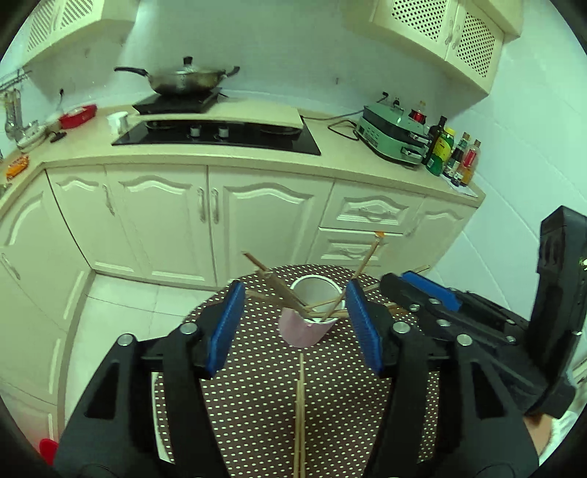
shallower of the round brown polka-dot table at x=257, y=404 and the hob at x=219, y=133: the round brown polka-dot table
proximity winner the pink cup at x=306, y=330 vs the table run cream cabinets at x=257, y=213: the pink cup
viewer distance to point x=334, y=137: 90.3 cm
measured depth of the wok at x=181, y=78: 57.9 cm
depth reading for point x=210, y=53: 78.9 cm
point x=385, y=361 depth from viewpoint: 6.6 cm
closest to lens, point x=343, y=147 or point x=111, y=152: point x=111, y=152
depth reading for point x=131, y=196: 64.8 cm
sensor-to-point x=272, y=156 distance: 64.6 cm
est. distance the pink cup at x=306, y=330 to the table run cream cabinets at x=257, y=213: 53.5 cm
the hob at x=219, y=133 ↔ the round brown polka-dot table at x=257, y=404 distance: 72.0 cm
